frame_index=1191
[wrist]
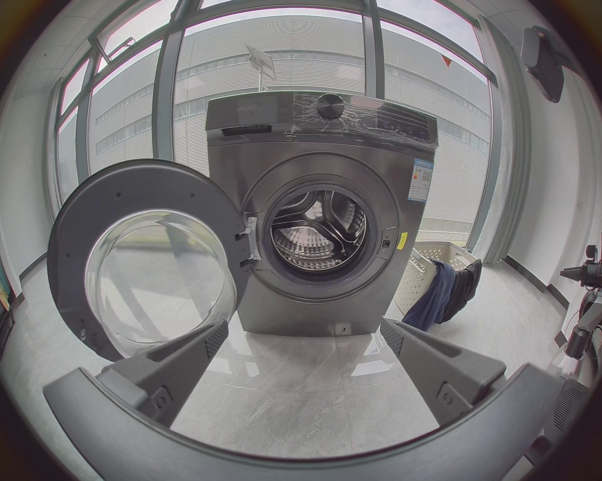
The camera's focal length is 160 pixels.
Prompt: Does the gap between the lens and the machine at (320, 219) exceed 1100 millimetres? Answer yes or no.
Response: No

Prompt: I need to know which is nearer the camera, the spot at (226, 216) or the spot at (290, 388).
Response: The spot at (226, 216)

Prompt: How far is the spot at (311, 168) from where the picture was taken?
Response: About 363 millimetres

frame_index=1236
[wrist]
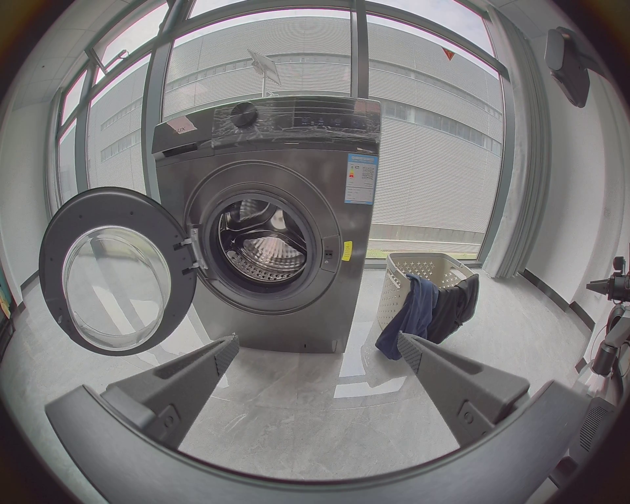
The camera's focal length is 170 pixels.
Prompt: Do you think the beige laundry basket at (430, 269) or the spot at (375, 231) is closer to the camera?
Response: The beige laundry basket at (430, 269)

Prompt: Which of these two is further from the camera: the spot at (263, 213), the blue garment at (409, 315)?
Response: The blue garment at (409, 315)

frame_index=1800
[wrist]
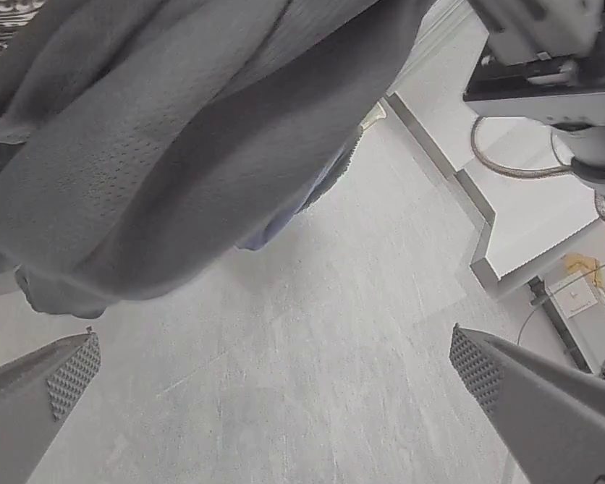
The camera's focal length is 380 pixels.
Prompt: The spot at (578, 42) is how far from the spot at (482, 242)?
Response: About 2214 millimetres

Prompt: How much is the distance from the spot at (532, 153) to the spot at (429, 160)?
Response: About 663 millimetres

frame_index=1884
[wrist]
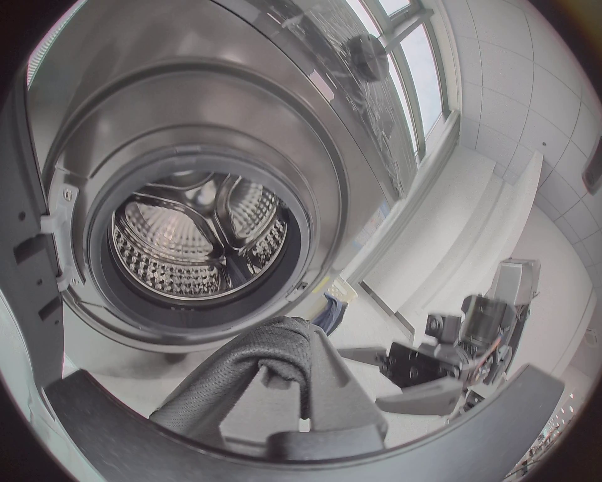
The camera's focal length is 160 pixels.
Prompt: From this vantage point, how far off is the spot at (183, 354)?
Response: About 266 millimetres

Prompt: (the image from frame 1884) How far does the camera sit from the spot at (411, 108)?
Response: About 1060 millimetres

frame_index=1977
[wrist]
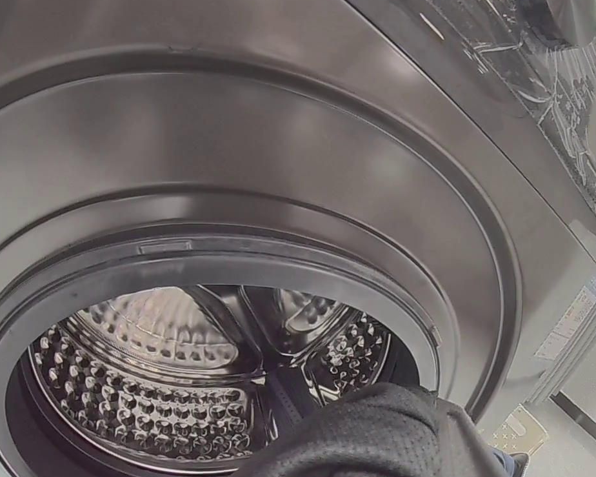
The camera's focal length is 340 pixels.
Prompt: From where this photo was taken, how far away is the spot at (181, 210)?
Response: About 139 millimetres

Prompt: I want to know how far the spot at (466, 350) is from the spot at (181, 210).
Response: About 219 millimetres

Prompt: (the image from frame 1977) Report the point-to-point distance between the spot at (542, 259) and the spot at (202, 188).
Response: About 218 millimetres

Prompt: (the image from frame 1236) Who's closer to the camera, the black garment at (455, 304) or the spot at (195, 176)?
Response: The spot at (195, 176)

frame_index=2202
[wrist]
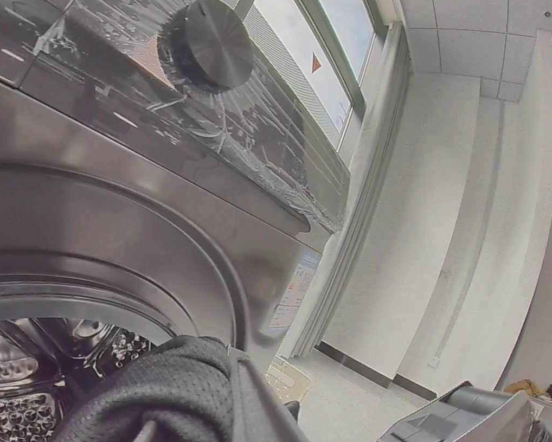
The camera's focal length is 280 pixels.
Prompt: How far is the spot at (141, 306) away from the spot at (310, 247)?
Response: About 225 millimetres

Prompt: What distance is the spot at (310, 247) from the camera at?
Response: About 357 millimetres

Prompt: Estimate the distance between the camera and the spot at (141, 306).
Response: About 182 millimetres

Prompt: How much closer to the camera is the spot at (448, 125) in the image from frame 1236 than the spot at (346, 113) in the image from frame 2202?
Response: 1158 millimetres

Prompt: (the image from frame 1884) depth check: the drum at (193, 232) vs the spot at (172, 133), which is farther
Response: The drum at (193, 232)

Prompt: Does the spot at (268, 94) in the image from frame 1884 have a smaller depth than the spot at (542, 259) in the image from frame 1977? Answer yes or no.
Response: Yes

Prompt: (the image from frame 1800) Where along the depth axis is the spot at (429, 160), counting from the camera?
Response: About 2369 millimetres

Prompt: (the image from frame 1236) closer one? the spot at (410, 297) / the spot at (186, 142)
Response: The spot at (186, 142)

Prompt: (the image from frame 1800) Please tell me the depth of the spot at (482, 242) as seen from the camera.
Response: About 2105 millimetres

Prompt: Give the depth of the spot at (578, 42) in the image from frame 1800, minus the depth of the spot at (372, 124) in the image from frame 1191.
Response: -195 millimetres

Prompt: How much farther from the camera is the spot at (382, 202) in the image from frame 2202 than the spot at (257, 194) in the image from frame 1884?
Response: 1870 millimetres

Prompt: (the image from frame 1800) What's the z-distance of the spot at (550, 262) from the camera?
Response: About 1648 millimetres

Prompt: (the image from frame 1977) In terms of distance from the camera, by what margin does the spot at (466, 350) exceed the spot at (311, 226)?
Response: About 74 millimetres

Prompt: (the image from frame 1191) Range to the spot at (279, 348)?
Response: About 595 millimetres

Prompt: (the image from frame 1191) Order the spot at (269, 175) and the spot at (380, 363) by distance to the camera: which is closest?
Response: The spot at (269, 175)

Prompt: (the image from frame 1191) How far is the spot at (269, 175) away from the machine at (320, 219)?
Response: About 360 millimetres

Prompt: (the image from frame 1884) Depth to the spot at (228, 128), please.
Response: About 120 millimetres

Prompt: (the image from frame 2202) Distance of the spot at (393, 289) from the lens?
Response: About 2208 millimetres

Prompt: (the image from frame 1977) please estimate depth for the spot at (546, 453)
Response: About 1141 millimetres

